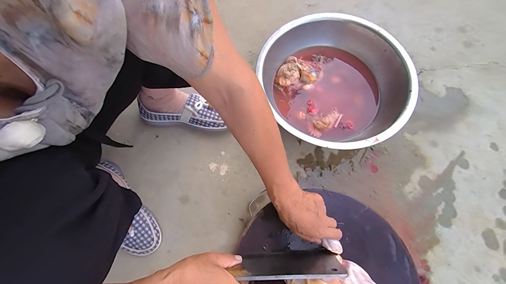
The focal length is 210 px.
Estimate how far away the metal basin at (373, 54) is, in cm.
53.3
